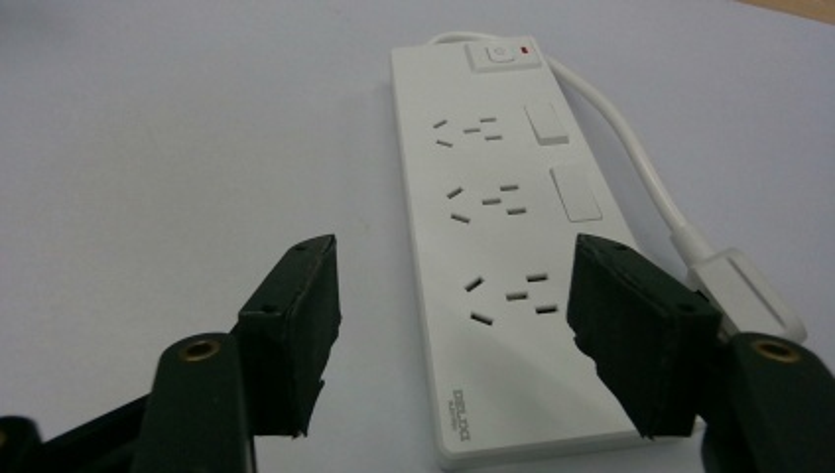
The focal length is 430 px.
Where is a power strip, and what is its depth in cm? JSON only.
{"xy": [509, 192], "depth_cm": 18.1}
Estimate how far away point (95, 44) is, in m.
0.31
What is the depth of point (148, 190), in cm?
22.2
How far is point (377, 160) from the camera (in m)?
0.23
